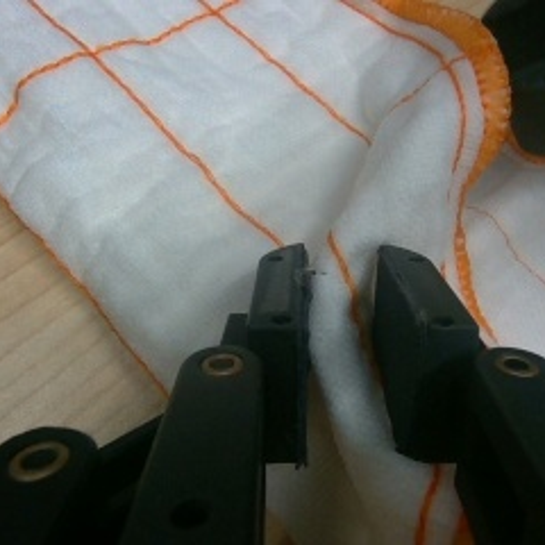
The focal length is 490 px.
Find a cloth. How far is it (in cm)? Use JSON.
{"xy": [155, 137], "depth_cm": 12.6}
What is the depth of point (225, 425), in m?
0.06
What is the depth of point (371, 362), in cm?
8.9
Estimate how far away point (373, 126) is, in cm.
14.1
